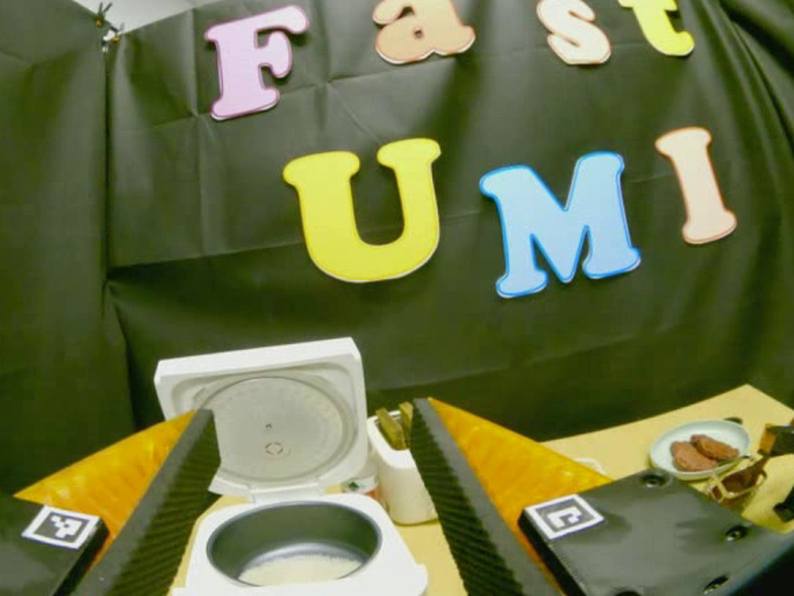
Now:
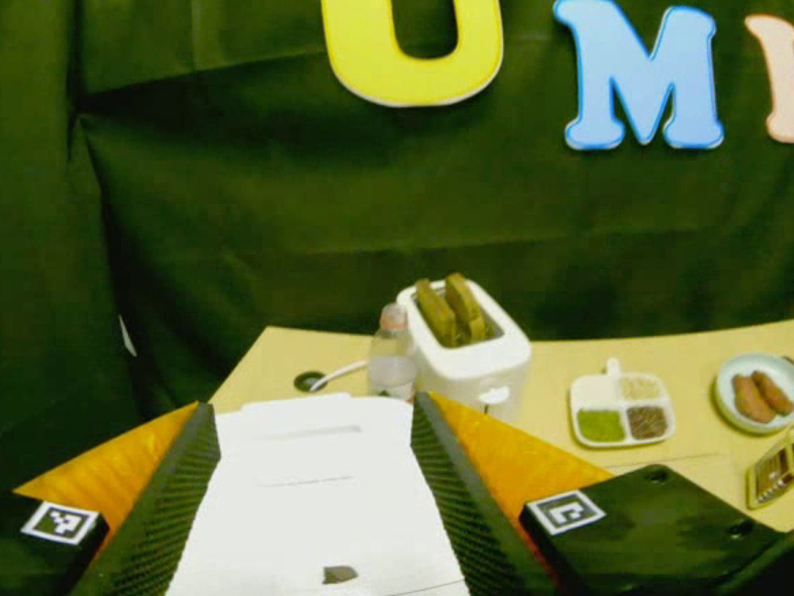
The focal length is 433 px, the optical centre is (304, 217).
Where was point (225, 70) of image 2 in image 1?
[227, 256]
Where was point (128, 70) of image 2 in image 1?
[152, 248]
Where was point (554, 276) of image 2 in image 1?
[499, 399]
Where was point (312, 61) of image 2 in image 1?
[294, 249]
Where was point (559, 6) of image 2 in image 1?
[484, 181]
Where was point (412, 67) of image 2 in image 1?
[370, 251]
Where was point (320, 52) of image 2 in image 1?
[300, 243]
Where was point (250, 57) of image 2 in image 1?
[247, 247]
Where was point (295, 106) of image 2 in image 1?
[283, 283]
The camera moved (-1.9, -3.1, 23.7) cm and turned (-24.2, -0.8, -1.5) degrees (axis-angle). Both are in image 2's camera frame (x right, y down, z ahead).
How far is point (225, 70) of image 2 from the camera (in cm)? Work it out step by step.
Same point in image 1: (227, 256)
Lens distortion: too large to triangulate
Depth ~ 73.4 cm
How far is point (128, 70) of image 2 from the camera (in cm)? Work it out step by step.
Same point in image 1: (152, 248)
Lens distortion: too large to triangulate
Depth ~ 77.4 cm
